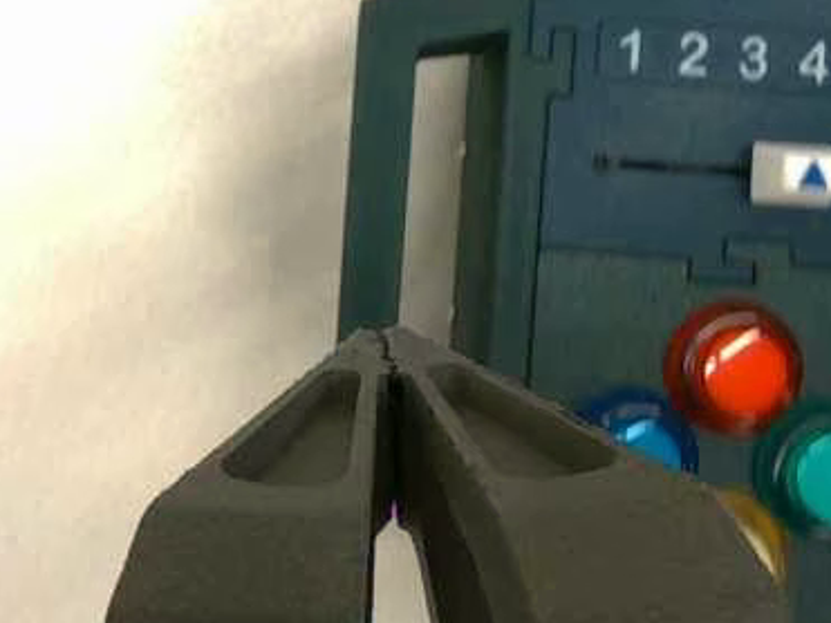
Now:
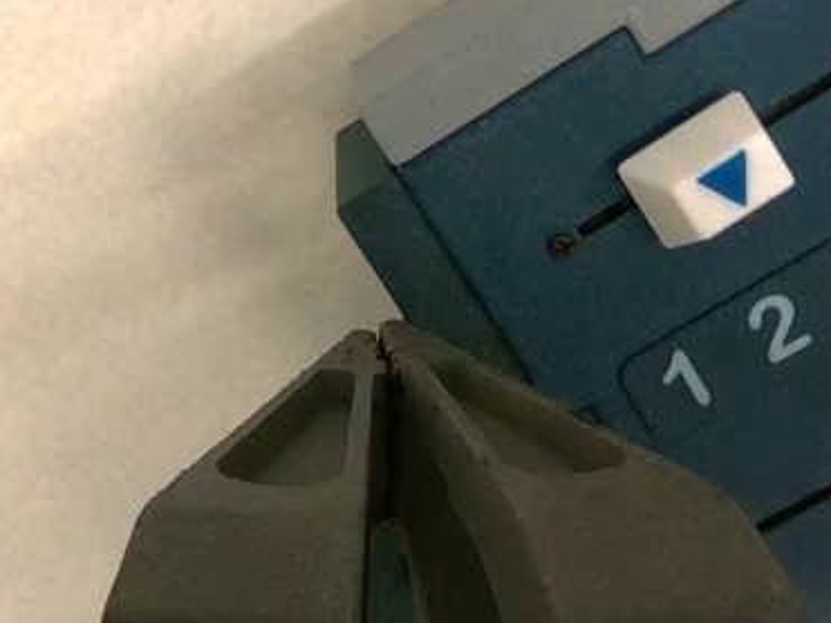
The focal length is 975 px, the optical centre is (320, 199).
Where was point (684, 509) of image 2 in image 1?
on the gripper
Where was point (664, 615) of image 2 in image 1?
on the gripper
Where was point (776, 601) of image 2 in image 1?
on the gripper
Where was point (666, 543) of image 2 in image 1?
on the gripper
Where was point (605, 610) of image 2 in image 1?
on the gripper
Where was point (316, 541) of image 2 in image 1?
on the gripper
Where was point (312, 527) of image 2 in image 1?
on the gripper
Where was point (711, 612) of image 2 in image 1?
on the gripper
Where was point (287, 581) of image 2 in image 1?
on the gripper
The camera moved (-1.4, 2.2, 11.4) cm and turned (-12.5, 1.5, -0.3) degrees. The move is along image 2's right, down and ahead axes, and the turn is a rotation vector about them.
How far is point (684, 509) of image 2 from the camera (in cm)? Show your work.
Same point in image 1: it moves with the camera, so can't triangulate
Estimated depth: about 8.0 cm
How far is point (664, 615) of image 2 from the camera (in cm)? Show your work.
Same point in image 1: it moves with the camera, so can't triangulate
Estimated depth: about 7.0 cm
